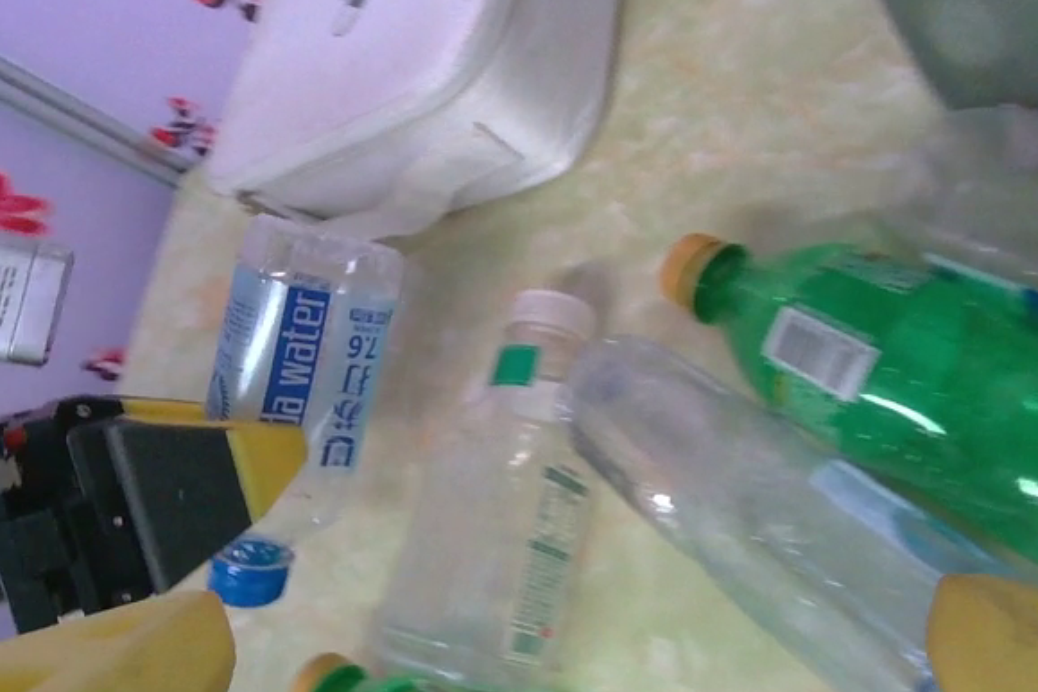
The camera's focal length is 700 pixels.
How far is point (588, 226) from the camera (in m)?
0.358
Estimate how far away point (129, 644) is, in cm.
7.6
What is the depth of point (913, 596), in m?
0.172
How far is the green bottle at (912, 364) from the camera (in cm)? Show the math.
Actual size ≈ 5.8 cm
Edge pixels: (865, 464), (954, 278)
Apparent size = √((954 − 865)² + (464 − 278)²) = 206 px
Depth = focal length × actual size / apparent size = 700 × 5.8 / 206 = 19.7 cm
